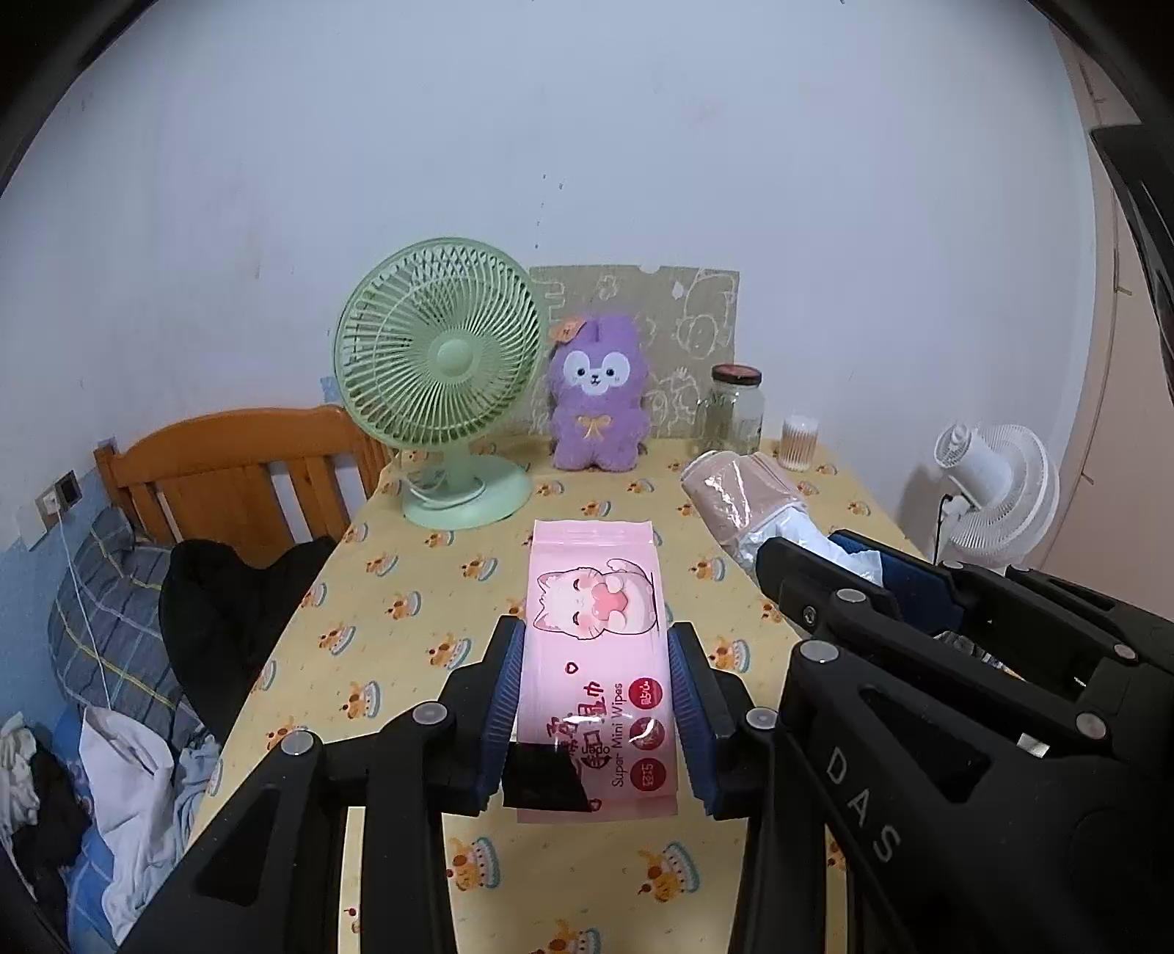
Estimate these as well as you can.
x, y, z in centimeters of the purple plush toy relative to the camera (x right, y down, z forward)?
0.7, -19.9, 59.1
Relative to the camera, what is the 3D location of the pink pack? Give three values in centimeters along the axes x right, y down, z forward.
0.1, 4.6, 10.8
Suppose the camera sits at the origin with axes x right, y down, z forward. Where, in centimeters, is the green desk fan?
-13.5, -15.3, 36.2
